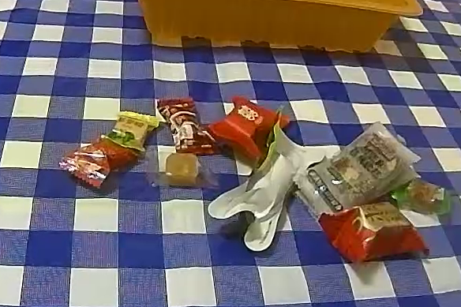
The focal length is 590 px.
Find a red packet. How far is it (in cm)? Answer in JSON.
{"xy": [373, 230], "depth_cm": 33.8}
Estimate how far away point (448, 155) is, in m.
0.446
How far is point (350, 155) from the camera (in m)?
0.391
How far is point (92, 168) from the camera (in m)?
0.374
